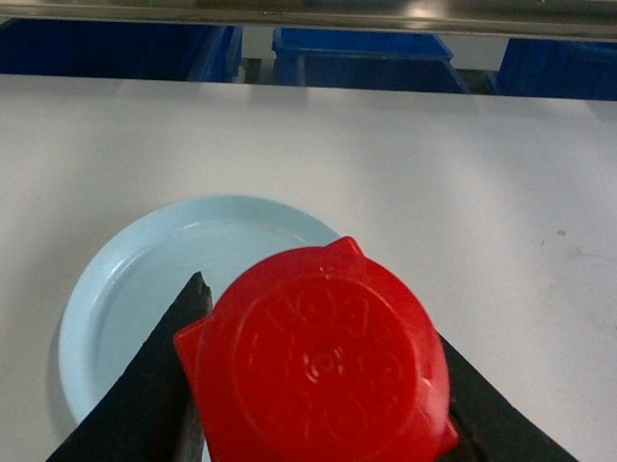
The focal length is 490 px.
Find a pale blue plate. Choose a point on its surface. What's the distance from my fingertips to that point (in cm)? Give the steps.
Where the fingertips would meet: at (291, 290), depth ≈ 10.1 cm
Pale blue plate: at (213, 236), depth ≈ 32.9 cm
Ahead = object depth - fingertip depth = 32.9 - 10.1 = 22.8 cm
Right of the fingertips ≈ -3.2 cm
Down from the fingertips ≈ 1.5 cm
Total distance = √(ahead² + right² + down²) = √(22.8² + (-3.2)² + 1.5²) = 23.1 cm
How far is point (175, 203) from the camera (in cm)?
33.3
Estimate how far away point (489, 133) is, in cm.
43.8
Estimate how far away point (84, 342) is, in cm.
26.8
